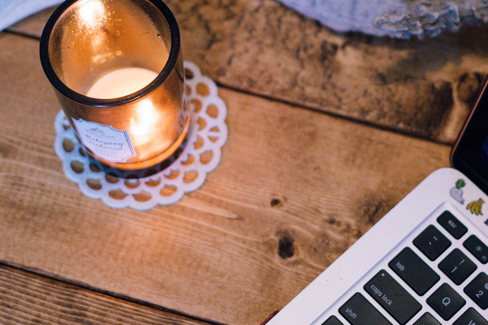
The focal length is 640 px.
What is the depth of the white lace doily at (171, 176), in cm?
60.6
